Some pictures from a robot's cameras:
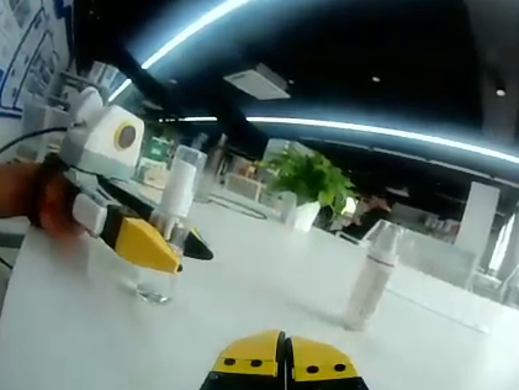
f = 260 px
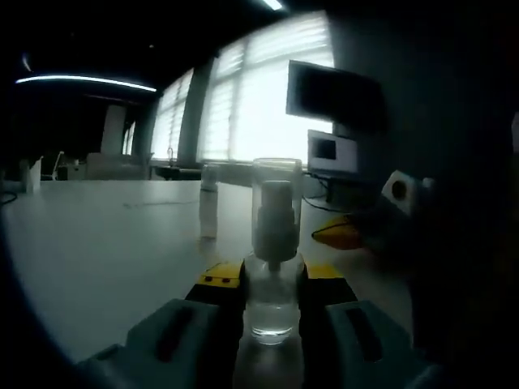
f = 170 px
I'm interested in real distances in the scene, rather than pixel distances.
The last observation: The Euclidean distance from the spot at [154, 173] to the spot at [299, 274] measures 110.3 in.
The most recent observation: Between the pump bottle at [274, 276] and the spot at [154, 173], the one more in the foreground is the pump bottle at [274, 276].
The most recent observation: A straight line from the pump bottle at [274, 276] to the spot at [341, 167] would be 38.8 in long.
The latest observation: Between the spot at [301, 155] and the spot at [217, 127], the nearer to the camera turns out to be the spot at [301, 155].
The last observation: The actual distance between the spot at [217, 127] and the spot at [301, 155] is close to 47.3 in.
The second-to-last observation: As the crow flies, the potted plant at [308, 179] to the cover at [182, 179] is 32.1 in.
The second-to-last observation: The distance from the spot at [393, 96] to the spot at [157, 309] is 149.0 in.
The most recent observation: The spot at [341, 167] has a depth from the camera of 37.1 in.
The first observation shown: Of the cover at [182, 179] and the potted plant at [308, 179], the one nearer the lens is the cover.
